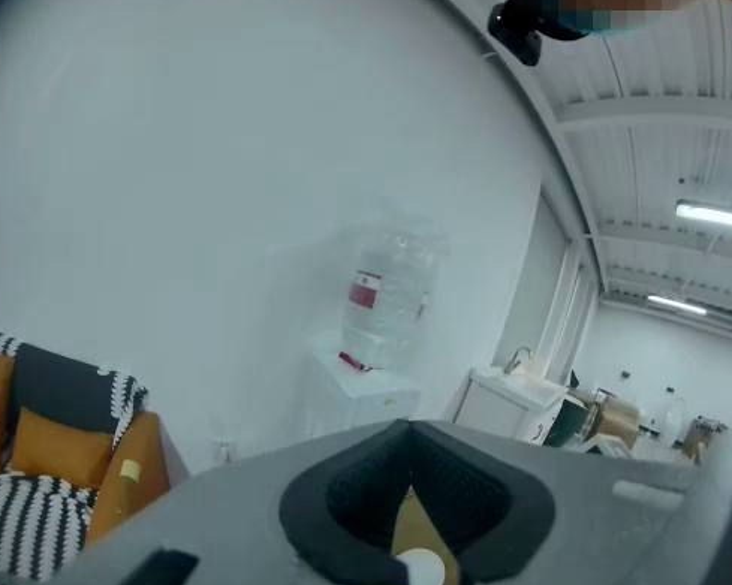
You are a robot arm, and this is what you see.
Is the point at (595, 331) more in the foreground than the point at (425, 301)?
No
From where the camera stands, is the point at (318, 320) or the point at (351, 334) closer?
the point at (351, 334)
I'd like the distance from the camera to the point at (306, 279).
About 77.7 centimeters.
Less than 64 centimeters between the lens and the point at (425, 150)?
No
Judge whether the point at (551, 166) lies more than 90 centimeters away from the camera.
Yes
